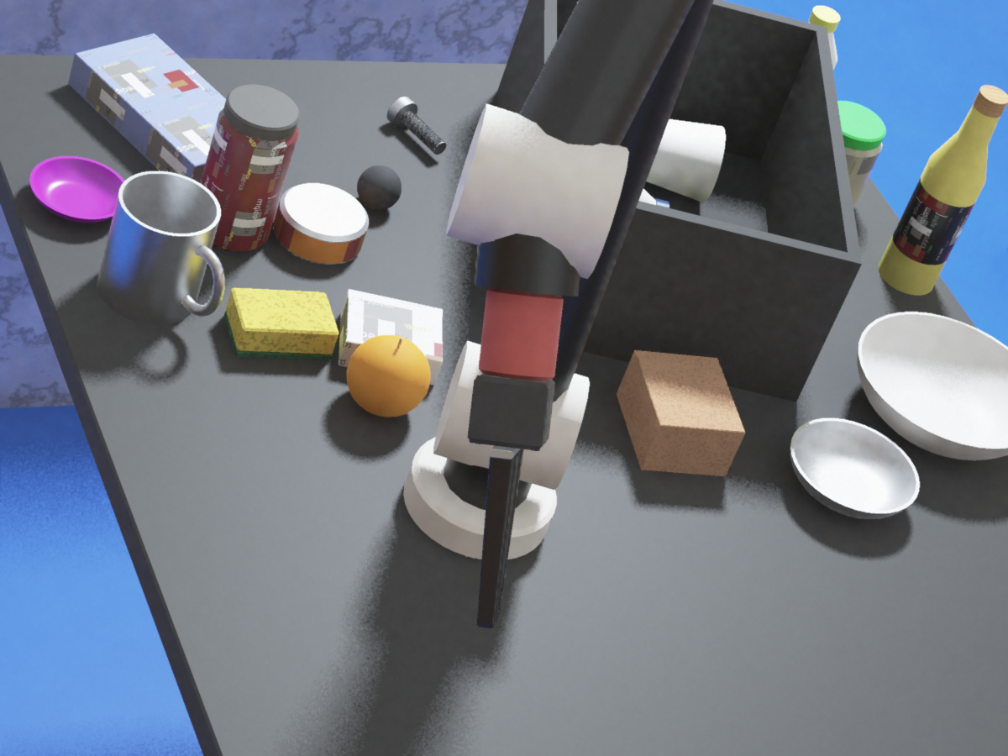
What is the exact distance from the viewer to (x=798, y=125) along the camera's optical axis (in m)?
2.679

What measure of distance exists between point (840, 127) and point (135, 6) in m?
0.865

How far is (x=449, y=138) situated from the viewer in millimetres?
2670

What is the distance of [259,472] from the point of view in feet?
7.272

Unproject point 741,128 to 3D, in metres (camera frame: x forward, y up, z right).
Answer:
(2.772, 0.260, 0.248)

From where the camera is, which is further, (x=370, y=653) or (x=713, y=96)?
(x=713, y=96)

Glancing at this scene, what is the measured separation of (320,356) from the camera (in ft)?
7.695

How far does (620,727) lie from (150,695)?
1.063 m

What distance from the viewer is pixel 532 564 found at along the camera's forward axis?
7.306 ft

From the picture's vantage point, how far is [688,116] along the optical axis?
2.763 m

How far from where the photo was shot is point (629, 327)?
244.8 cm

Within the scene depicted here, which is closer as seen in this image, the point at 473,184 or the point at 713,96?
the point at 473,184

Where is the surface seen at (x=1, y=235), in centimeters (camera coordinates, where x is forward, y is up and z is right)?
(314.2, 16.8, -59.4)

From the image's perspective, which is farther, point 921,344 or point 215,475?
point 921,344

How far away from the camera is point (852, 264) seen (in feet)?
7.869

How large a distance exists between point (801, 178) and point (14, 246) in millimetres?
1030

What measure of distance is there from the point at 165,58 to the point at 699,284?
22.51 inches

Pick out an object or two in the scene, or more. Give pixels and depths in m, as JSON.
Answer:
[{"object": "bottle", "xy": [942, 200], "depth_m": 2.622}, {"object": "mug", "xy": [160, 249], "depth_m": 2.267}]
